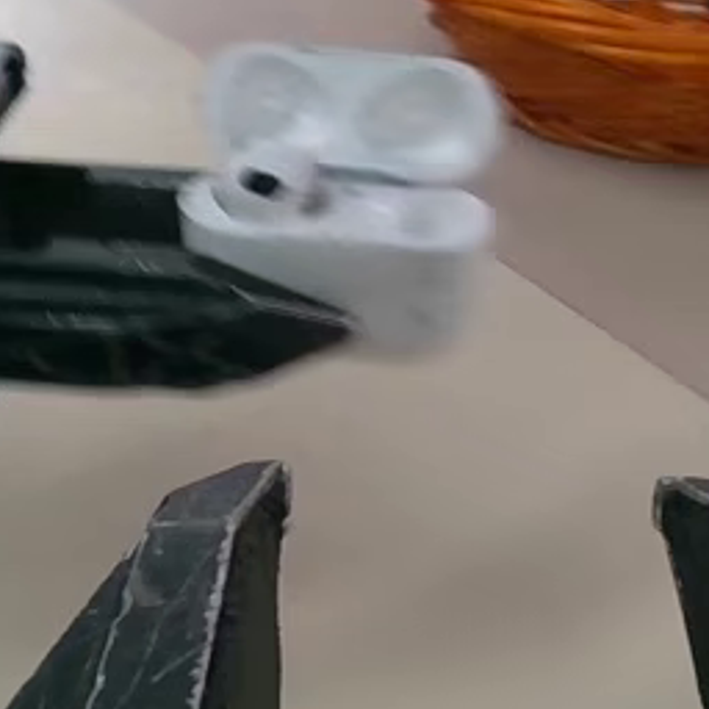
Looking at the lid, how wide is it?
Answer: 21 mm
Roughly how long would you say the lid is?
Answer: 52 mm
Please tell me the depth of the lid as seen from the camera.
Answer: 190 mm
